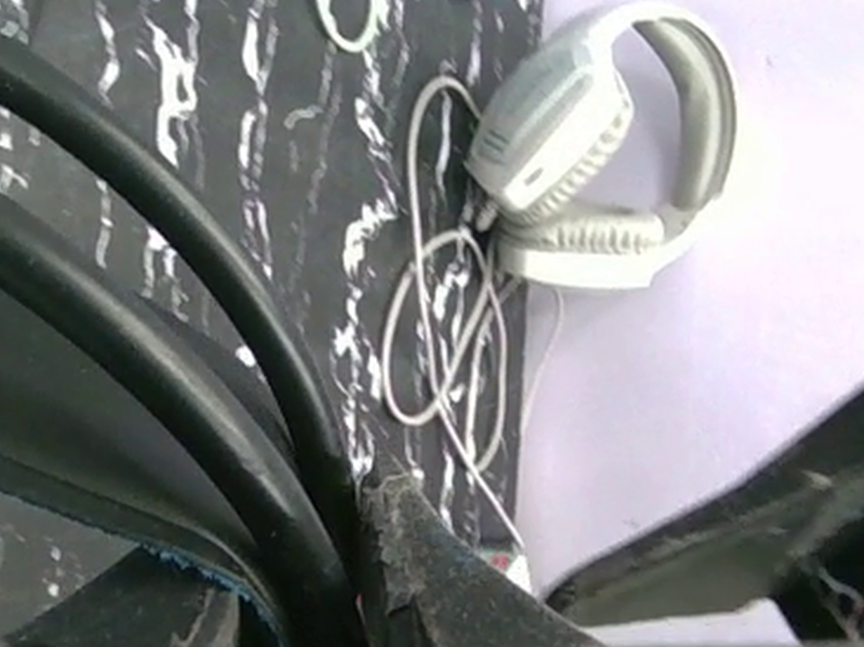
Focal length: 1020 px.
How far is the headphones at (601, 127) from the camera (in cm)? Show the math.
True size ≈ 17.7 cm
Endpoints: (601, 8), (601, 288)
Size in pixels = 288 - 8 = 280 px
Depth = focal length × true size / size in pixels = 1020 × 17.7 / 280 = 64.5 cm
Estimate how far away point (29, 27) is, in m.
0.364
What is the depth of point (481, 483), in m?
0.689
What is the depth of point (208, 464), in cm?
9.8
